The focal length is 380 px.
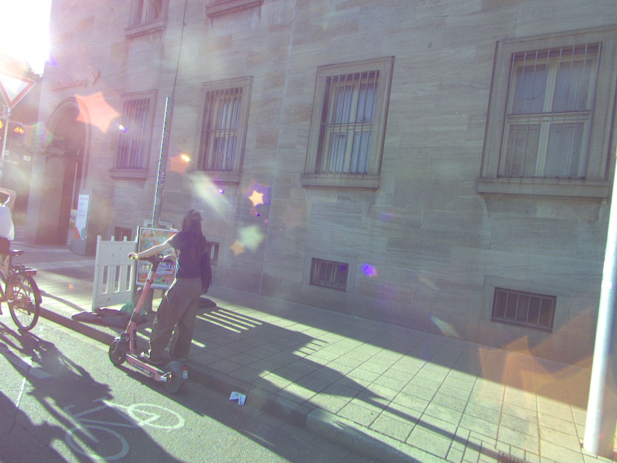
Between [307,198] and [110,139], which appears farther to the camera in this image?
[110,139]

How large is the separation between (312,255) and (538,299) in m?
3.95

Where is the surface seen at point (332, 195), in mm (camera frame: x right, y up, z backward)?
(482, 684, -7641)

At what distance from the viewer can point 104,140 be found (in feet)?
38.2

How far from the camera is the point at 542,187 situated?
19.2ft

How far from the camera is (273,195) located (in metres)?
8.36

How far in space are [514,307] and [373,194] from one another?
9.71 ft

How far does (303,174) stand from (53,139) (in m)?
10.8

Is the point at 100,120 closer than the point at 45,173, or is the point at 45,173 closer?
the point at 100,120

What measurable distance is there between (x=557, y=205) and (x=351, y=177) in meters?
3.33

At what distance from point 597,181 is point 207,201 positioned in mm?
7578

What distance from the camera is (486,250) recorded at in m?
6.24

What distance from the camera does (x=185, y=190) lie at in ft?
31.8

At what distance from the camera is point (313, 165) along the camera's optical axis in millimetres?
7890

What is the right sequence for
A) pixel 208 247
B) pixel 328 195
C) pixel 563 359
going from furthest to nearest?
1. pixel 328 195
2. pixel 563 359
3. pixel 208 247

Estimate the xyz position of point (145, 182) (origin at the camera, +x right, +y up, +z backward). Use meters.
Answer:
(-4.58, 1.33, -10.53)

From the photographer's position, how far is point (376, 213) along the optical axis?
7.18m

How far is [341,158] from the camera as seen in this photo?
314 inches

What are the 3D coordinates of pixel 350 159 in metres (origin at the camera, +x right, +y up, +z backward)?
(0.84, 1.40, -7.84)

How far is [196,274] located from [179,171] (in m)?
6.61

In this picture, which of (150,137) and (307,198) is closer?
(307,198)

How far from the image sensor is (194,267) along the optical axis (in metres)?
3.94

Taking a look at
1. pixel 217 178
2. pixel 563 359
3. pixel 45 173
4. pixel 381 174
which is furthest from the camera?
pixel 45 173
